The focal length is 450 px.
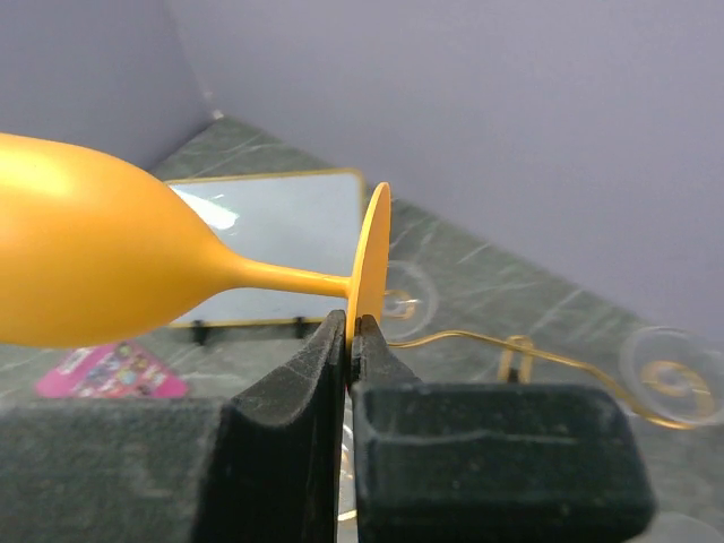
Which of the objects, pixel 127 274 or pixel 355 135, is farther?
pixel 355 135

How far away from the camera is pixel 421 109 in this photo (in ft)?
1.956

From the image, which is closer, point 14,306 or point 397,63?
point 14,306

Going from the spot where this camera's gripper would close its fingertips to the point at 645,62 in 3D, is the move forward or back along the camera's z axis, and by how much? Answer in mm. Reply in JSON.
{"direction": "forward", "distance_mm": 238}

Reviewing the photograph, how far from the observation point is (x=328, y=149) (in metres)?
0.809

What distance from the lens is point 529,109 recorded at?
494mm

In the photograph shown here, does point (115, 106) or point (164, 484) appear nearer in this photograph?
point (164, 484)

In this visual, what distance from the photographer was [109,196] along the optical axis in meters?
0.146

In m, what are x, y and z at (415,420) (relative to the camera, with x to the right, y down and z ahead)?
(0.003, 0.011, 0.033)

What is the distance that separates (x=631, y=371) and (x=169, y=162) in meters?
0.870

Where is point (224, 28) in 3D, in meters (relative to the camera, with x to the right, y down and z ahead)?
(-0.246, -0.403, 0.742)

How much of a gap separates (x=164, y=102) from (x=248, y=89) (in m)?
0.179

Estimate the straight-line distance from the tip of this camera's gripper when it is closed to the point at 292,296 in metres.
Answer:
0.490

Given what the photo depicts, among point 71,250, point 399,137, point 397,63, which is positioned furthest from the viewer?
point 399,137

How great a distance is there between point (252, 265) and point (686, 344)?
2.085 ft

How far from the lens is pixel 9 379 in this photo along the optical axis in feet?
2.099

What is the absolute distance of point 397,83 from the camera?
0.591 m

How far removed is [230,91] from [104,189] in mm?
820

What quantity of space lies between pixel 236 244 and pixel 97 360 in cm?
26.5

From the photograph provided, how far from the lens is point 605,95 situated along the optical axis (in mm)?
429

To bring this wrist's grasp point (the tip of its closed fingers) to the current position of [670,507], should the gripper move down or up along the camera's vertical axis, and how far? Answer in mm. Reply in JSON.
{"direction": "down", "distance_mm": 247}

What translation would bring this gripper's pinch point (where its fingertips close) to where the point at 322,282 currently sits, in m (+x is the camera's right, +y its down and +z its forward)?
(-0.014, -0.012, 0.007)

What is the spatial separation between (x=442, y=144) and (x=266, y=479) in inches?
24.23

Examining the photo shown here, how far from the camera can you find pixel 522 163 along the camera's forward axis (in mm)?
555

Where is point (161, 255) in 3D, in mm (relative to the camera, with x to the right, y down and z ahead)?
(-70, -4, 148)

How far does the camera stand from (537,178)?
1.824 feet

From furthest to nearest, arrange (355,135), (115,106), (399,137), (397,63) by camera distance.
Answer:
(115,106)
(355,135)
(399,137)
(397,63)
